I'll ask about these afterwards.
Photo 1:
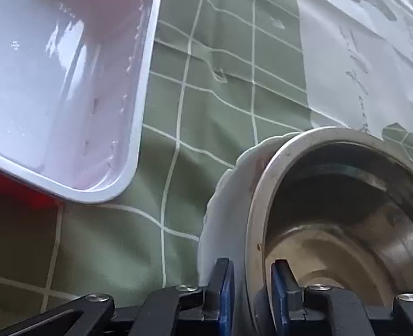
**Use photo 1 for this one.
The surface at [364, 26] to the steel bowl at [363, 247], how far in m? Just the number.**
0.331

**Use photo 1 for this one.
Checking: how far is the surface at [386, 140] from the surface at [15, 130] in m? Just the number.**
0.291

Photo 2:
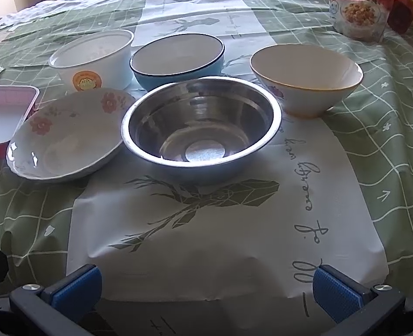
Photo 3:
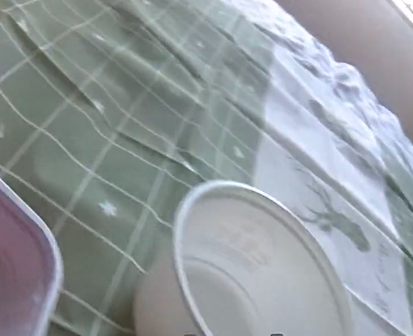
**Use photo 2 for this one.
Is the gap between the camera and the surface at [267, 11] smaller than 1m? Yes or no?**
Yes

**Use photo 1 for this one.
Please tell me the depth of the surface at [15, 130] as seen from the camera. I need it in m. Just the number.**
0.165

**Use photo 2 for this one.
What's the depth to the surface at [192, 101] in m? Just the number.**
0.396

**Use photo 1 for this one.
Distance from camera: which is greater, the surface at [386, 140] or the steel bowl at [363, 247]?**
surface at [386, 140]

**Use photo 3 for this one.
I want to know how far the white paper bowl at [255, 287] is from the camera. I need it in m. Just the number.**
0.283

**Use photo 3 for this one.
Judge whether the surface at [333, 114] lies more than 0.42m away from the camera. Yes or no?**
Yes

